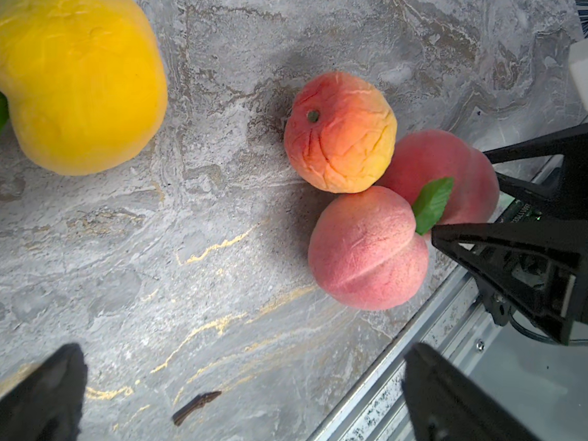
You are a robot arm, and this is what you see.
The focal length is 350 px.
How wide do my fingers need to spread to hold the blushed peach near (367, 253)? (in centimeters)
=> 6.6 centimeters
Quick one: depth of the blushed peach near (367, 253)? (in centimeters)
=> 20.1 centimeters
